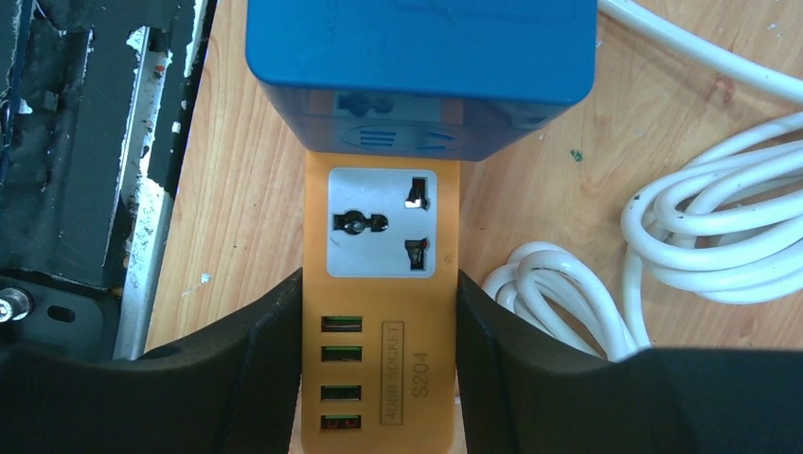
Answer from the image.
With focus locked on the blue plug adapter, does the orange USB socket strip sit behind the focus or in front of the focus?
behind the focus

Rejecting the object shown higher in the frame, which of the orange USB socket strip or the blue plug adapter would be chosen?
the orange USB socket strip

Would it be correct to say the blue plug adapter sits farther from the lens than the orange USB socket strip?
no

